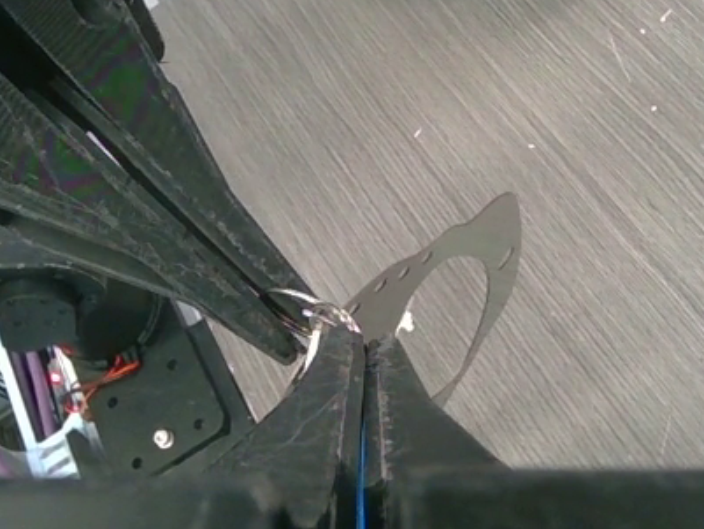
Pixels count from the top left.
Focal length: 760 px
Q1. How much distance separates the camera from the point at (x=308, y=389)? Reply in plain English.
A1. The point at (x=308, y=389) sits 4.4 inches from the camera.

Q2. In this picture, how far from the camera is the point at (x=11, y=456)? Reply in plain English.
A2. The point at (x=11, y=456) has a depth from the camera of 17.7 inches.

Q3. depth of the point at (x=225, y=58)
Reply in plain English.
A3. The distance between the lens and the point at (x=225, y=58) is 21.0 inches.

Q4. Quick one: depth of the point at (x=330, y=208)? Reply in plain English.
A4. The distance between the lens and the point at (x=330, y=208) is 18.2 inches.

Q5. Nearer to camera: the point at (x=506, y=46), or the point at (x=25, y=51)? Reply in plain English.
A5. Of the point at (x=506, y=46) and the point at (x=25, y=51), the shallower in depth is the point at (x=25, y=51).

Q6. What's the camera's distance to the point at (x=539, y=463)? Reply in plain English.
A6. The point at (x=539, y=463) sits 14.7 inches from the camera.

